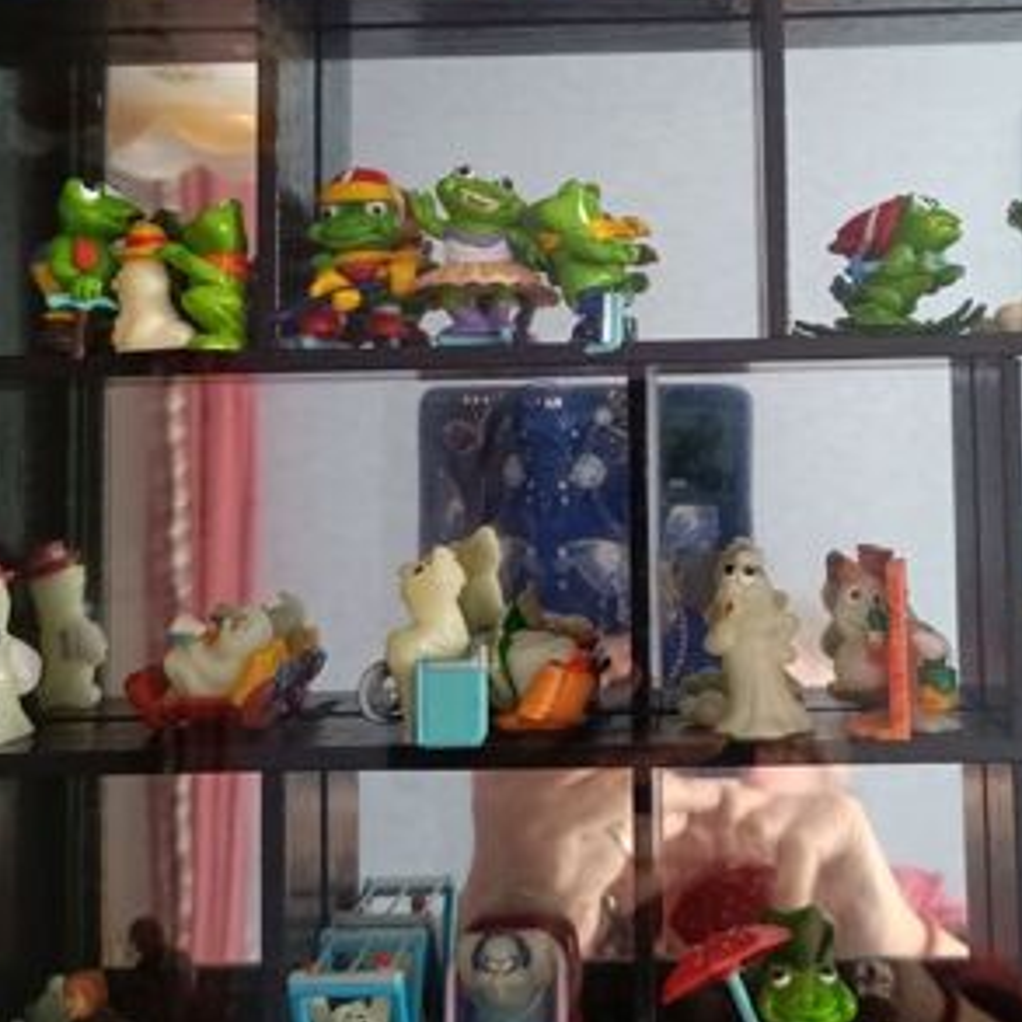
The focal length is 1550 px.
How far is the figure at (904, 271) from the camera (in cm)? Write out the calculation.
Edges: (832, 274), (964, 274)
Physical size ~ 2.9 cm
Apparent size = 964 - 832 = 132 px
Distance = focal length * physical size / apparent size = 1550 * 2.9 / 132 = 34.1 cm
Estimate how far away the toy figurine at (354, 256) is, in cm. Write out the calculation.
Edges: (362, 167), (362, 346)
Physical size ~ 3.9 cm
Apparent size = 346 - 167 = 179 px
Distance = focal length * physical size / apparent size = 1550 * 3.9 / 179 = 33.8 cm
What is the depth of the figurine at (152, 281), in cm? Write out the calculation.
Edges: (152, 218), (152, 354)
Physical size ~ 3.0 cm
Apparent size = 354 - 218 = 136 px
Distance = focal length * physical size / apparent size = 1550 * 3.0 / 136 = 34.2 cm
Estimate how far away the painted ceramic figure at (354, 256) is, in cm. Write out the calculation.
Edges: (362, 168), (362, 346)
Physical size ~ 3.9 cm
Apparent size = 346 - 168 = 178 px
Distance = focal length * physical size / apparent size = 1550 * 3.9 / 178 = 34.0 cm
